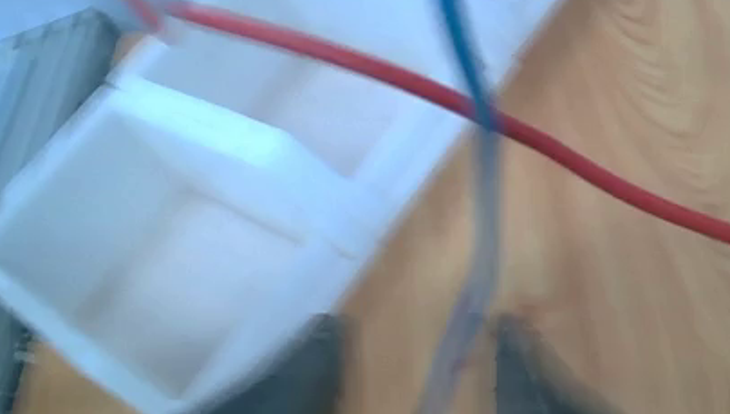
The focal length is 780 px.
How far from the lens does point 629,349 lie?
1.011 ft

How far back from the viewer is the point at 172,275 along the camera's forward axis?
448mm

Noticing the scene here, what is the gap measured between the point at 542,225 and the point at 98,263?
0.25m

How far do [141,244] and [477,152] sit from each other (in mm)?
207

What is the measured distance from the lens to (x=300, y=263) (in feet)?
1.15

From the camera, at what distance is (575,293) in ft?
1.09

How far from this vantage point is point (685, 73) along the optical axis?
380 millimetres

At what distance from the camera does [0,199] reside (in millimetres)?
417

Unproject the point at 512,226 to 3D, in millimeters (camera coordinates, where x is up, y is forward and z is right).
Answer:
(-10, 370, 72)

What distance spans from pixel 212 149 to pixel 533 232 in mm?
159

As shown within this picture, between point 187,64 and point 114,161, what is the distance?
2.67 inches

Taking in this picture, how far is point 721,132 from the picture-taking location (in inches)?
13.78

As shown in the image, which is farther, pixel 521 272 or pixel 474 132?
pixel 474 132

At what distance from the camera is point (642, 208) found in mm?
335

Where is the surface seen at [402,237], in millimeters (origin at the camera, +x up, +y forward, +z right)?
(-16, 396, 20)

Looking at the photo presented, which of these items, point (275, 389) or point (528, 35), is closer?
point (275, 389)

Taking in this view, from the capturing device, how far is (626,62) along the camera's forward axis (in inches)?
15.75

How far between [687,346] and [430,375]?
4.35 inches

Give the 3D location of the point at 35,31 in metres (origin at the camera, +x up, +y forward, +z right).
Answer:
(0.148, 0.694, -0.278)

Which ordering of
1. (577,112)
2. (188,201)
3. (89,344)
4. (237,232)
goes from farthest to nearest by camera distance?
1. (188,201)
2. (237,232)
3. (577,112)
4. (89,344)

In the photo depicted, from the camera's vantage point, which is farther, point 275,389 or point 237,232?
point 237,232

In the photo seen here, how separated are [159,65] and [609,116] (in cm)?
24.4

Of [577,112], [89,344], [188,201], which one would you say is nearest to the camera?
[89,344]
